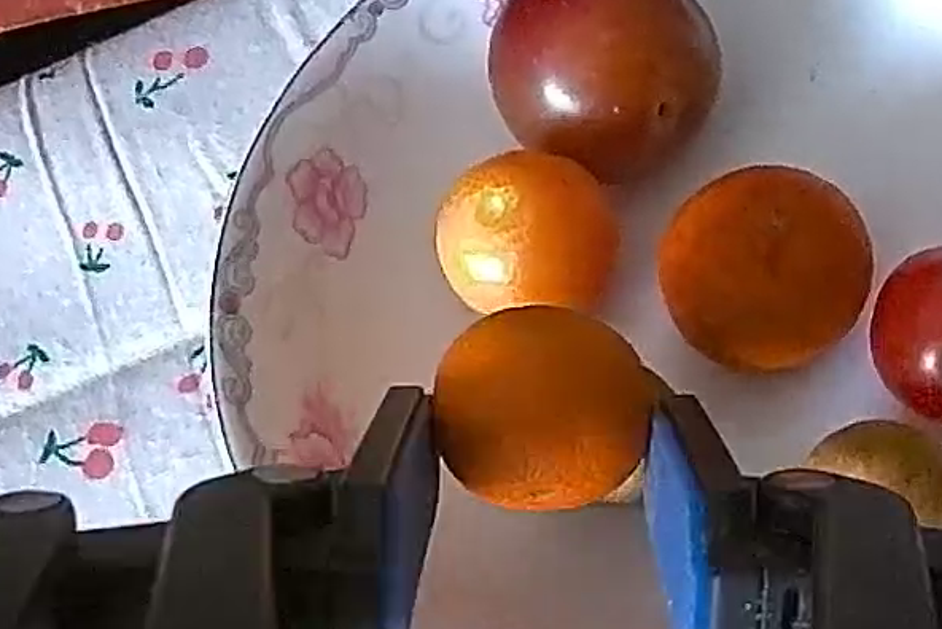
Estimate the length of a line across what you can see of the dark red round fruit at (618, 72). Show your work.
Physical size ≈ 4.2 cm
Endpoints: (495, 19), (710, 112)
Size in the image = sqrt((710 - 495)^2 + (112 - 19)^2) = 234 px
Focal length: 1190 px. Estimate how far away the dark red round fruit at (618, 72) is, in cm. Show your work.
Depth = focal length * physical size / size in the image = 1190 * 4.2 / 234 = 21.4 cm
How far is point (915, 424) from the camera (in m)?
0.187
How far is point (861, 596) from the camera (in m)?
0.082
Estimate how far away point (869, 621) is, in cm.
7.8
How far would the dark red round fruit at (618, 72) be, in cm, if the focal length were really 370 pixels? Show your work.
Depth = focal length * physical size / size in the image = 370 * 4.2 / 234 = 6.6 cm
